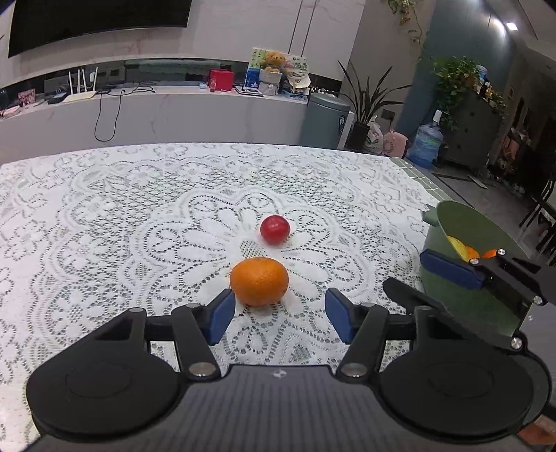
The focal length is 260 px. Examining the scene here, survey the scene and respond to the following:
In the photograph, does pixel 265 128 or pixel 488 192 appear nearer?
pixel 265 128

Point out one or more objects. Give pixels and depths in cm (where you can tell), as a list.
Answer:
- grey bin (327, 118): 137.9 cm
- white lace tablecloth (122, 209)
- small red fruit (275, 228): 26.1 cm
- green bowl (462, 223): 30.1 cm
- low white cabinet (174, 111): 124.3 cm
- orange (259, 281): 19.0 cm

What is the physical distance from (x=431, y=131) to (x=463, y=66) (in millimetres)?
894

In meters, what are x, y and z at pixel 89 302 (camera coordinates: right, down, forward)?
(-0.158, 0.059, 0.168)

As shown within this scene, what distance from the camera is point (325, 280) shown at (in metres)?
0.251

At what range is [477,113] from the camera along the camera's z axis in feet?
6.630

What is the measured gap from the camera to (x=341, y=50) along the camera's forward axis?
1.546 m

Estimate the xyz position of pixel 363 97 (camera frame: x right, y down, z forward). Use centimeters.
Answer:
(65.2, -103.8, 173.7)

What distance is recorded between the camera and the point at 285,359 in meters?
0.178

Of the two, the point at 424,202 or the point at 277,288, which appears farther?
the point at 424,202

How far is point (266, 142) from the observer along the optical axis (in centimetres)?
158.6

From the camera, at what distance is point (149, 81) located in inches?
51.23

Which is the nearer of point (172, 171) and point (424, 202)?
point (172, 171)

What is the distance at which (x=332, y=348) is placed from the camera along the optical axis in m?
0.193

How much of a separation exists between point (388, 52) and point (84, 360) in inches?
94.17

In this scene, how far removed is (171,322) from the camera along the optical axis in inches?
3.47

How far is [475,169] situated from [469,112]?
3.300ft

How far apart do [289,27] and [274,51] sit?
0.729 feet
